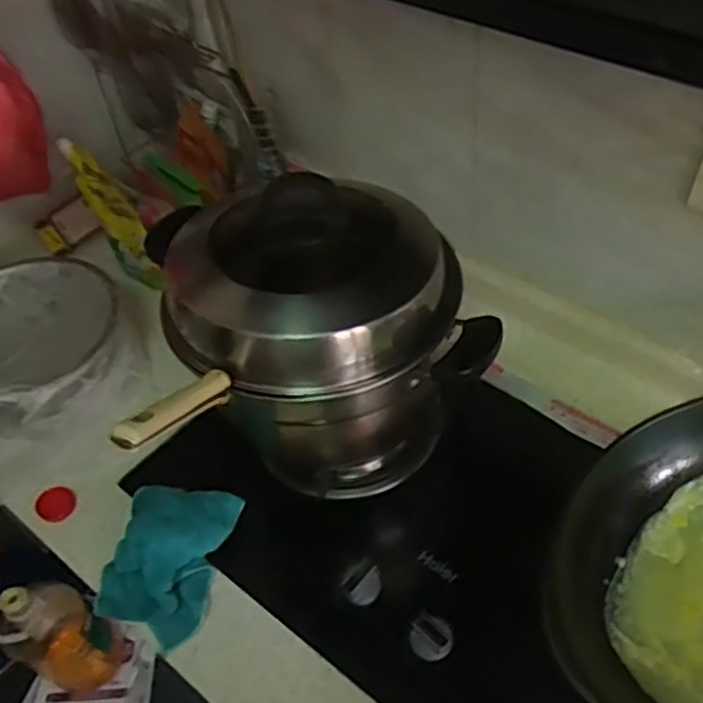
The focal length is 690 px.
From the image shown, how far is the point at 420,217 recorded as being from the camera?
63.9cm

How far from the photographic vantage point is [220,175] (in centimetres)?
108.8

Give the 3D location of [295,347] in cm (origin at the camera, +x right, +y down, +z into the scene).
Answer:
(-5.0, 0.0, 63.3)

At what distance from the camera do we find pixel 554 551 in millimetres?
596

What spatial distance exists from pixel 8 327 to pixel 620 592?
2.642 ft

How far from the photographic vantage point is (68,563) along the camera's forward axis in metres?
0.762

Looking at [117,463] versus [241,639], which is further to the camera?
[117,463]

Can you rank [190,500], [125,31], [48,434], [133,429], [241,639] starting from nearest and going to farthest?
[133,429] → [241,639] → [190,500] → [48,434] → [125,31]

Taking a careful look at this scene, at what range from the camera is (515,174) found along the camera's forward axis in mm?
813

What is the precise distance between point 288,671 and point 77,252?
757 mm

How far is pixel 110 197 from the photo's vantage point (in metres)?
0.973

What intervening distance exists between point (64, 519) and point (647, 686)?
63.2 centimetres

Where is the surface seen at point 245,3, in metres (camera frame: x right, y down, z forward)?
(-0.129, -0.428, 0.931)

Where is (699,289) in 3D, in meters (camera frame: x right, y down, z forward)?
(0.366, -0.062, 0.713)

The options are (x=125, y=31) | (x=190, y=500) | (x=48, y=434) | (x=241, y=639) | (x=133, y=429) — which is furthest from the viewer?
(x=125, y=31)

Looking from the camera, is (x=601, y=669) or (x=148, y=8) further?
(x=148, y=8)

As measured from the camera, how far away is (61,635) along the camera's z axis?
4.745 feet

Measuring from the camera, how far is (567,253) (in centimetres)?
81.6

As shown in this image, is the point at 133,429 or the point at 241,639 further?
the point at 241,639

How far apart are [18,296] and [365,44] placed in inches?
21.80

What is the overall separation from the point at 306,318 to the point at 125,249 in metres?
0.536

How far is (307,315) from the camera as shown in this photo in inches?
23.32

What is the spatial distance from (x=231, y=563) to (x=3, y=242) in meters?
0.605
